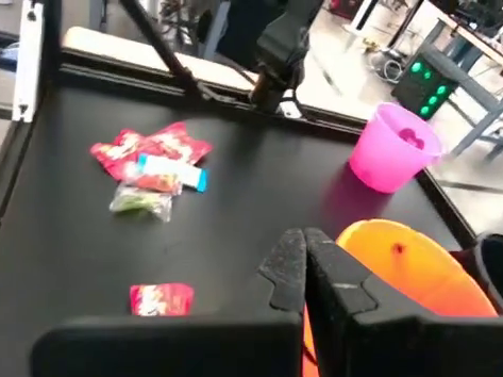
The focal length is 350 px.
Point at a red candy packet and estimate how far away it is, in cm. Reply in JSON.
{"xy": [166, 298], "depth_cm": 32.5}
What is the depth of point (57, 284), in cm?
32.0
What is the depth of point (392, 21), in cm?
466.3
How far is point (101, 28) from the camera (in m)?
1.65
